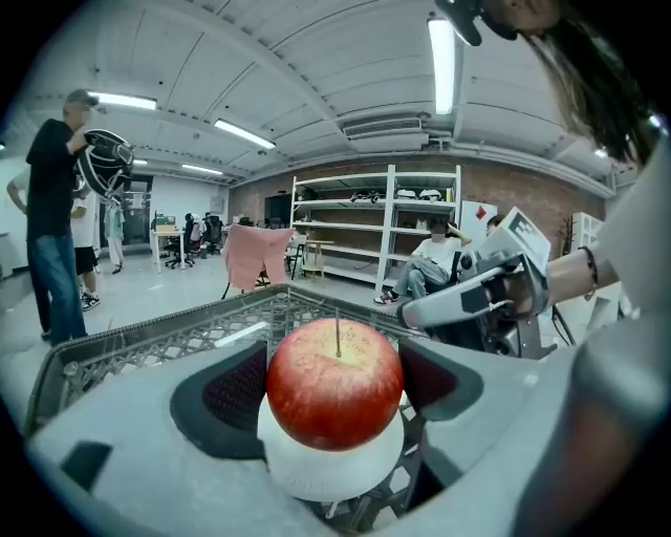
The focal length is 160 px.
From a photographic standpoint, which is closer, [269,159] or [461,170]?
[461,170]

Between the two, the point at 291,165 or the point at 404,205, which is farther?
the point at 291,165

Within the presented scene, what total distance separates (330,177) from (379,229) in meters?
1.352

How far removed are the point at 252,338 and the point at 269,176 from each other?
5329mm

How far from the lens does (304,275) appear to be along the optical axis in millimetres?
3068

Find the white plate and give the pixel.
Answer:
(333, 477)

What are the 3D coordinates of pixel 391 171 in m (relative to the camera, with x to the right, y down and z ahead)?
(0.861, -1.446, 2.167)

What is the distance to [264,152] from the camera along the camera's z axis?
2.836 meters

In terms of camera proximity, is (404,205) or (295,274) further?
(295,274)

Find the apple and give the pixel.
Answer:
(336,384)

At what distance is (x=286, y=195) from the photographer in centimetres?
356.1

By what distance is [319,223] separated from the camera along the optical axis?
9.801 feet

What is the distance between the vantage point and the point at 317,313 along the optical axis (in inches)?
14.92

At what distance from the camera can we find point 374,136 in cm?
223.5

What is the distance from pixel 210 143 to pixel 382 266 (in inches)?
188.46

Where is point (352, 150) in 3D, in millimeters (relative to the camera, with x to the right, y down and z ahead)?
(373, -2513, 3023)

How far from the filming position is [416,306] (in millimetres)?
123

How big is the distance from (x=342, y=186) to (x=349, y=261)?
161.6cm

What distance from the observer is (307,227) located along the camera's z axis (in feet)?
11.471
